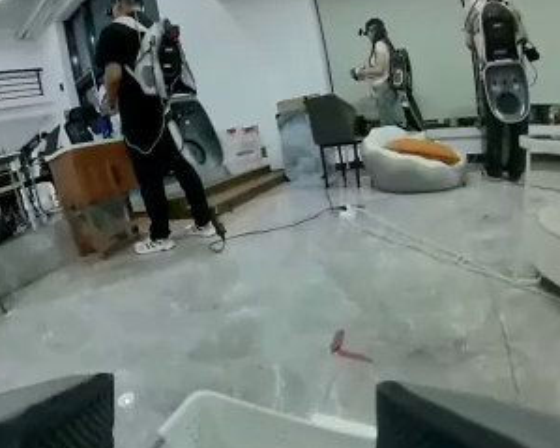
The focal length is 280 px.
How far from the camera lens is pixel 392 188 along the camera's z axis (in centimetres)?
215.1

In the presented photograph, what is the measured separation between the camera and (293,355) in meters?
0.693

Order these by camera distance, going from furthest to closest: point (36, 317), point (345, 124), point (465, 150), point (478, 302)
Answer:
1. point (465, 150)
2. point (345, 124)
3. point (36, 317)
4. point (478, 302)

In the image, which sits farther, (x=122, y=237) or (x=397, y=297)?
(x=122, y=237)

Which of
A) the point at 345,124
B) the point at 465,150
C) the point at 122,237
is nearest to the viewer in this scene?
the point at 122,237

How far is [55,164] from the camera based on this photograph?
5.088 feet

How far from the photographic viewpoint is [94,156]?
62.83 inches

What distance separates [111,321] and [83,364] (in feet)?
0.830

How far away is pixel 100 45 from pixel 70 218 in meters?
1.186

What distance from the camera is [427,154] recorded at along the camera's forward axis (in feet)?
6.717

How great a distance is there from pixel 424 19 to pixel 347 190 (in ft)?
7.792

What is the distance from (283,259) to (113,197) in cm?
130.0

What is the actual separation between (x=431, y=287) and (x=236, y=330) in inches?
25.43

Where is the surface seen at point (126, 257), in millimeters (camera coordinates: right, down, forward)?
(-986, 212, 1654)

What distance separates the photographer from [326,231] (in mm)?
1558

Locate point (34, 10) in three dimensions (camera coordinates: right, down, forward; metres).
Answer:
(-5.408, -5.128, 4.254)

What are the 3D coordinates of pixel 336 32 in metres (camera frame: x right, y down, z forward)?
(0.756, -2.394, 3.256)

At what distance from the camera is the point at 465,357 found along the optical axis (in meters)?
0.585

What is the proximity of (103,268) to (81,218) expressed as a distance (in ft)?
1.550

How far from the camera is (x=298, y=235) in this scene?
62.04 inches

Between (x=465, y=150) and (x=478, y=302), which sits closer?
(x=478, y=302)

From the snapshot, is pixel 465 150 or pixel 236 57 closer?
pixel 465 150

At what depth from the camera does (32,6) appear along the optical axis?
14.053 ft
